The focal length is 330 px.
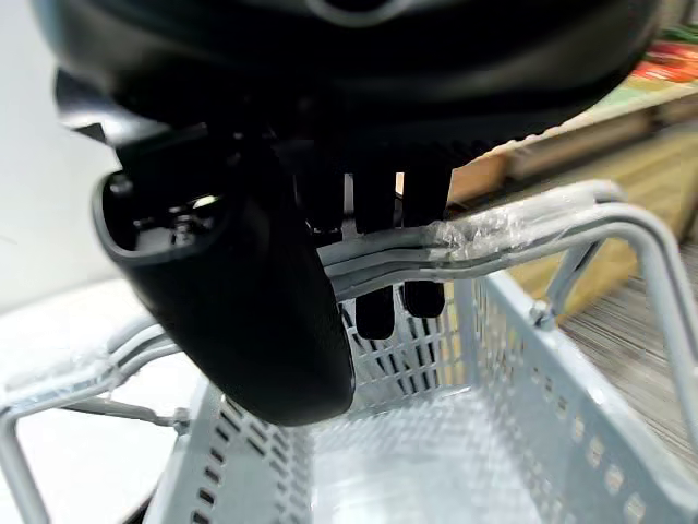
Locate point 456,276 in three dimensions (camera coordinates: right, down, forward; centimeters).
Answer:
(3.0, 0.1, 9.3)

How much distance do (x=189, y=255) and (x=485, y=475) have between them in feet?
1.139

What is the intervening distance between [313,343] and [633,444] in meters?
0.156

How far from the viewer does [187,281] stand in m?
0.055

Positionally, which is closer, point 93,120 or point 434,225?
point 93,120

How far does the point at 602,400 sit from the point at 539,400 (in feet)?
0.184

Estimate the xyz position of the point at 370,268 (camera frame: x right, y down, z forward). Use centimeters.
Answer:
(0.6, -0.1, 9.5)

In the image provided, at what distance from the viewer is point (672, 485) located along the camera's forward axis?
0.410 ft

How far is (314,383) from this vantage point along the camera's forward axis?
0.265 feet

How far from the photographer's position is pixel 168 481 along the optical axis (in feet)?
0.661

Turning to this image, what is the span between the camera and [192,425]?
226mm

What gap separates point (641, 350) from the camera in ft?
3.075

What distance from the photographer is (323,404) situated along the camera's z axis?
3.45 inches

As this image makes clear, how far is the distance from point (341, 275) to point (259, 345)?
36mm

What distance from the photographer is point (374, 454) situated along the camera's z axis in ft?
1.157

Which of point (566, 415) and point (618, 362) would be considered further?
point (618, 362)

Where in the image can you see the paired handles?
[502, 234]

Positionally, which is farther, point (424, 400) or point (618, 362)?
point (618, 362)
